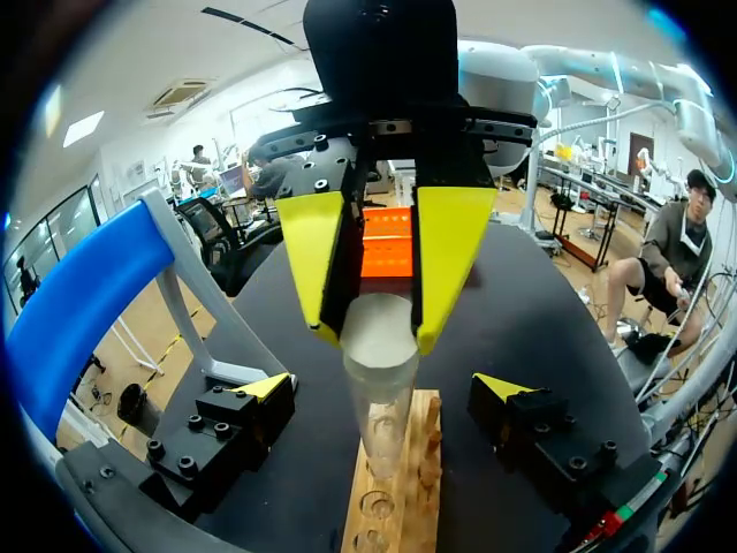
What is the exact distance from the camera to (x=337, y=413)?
25.4 cm

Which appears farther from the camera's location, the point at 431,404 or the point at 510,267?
the point at 510,267

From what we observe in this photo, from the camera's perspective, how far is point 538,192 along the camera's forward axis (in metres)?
3.64

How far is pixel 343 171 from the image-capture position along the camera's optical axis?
0.10m

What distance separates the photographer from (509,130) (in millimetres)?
87

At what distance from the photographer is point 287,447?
0.710 feet

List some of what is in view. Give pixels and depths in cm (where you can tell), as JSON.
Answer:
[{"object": "wooden rack", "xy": [390, 494], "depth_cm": 16.2}, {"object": "clear test tube", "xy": [381, 363]}]

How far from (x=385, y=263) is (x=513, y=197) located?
3.89 metres

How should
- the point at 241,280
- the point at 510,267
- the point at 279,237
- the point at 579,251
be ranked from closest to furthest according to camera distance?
1. the point at 510,267
2. the point at 241,280
3. the point at 279,237
4. the point at 579,251

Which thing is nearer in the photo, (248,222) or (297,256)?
(297,256)

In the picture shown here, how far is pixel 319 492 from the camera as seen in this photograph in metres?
0.18

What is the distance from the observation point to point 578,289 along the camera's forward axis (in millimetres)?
1460

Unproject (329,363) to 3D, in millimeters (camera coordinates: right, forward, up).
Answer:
(-67, 314, -101)

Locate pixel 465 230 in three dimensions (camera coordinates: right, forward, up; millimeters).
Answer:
(29, 78, 19)

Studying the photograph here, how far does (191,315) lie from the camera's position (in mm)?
1665

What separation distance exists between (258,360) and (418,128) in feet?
0.86

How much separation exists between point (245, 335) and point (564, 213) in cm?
283.2

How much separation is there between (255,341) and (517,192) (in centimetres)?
456.3
